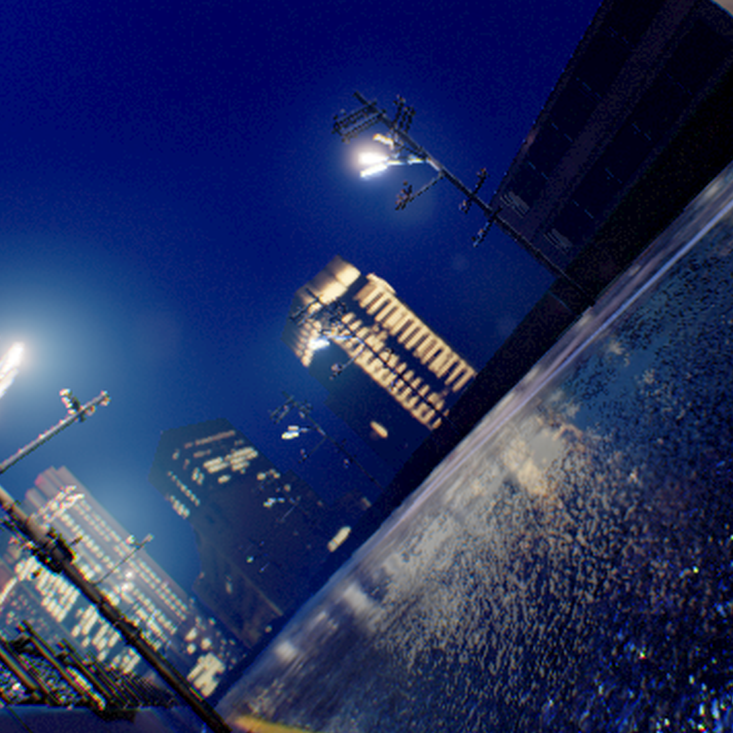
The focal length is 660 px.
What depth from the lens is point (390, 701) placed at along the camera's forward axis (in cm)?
302

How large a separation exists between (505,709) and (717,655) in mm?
814

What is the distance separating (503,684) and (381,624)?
3501 mm

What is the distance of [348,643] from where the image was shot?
6289mm

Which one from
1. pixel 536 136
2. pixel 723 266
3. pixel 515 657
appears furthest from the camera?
pixel 536 136

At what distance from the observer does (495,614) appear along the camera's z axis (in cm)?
251

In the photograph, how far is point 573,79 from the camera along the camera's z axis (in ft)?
86.0

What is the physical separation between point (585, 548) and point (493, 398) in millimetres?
24737

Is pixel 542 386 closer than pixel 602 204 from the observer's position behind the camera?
Yes

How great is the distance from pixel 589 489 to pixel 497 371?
22764 mm

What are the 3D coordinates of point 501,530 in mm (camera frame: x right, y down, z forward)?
(783, 896, 3731)

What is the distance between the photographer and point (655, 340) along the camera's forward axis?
12.8ft

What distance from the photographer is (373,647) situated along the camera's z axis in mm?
4701

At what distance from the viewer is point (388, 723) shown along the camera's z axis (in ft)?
9.02

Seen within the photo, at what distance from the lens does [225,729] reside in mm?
12041

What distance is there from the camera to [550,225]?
1259 inches

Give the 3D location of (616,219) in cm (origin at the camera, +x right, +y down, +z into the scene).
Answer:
(670, -393, 1636)

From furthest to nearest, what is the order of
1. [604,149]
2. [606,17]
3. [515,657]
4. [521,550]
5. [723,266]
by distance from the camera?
[604,149]
[606,17]
[723,266]
[521,550]
[515,657]

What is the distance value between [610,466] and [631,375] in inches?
52.8

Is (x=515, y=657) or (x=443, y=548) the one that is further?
(x=443, y=548)

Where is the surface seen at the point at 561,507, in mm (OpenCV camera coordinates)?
(861, 601, 2837)

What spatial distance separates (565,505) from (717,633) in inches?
67.8

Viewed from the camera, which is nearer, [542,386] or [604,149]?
[542,386]
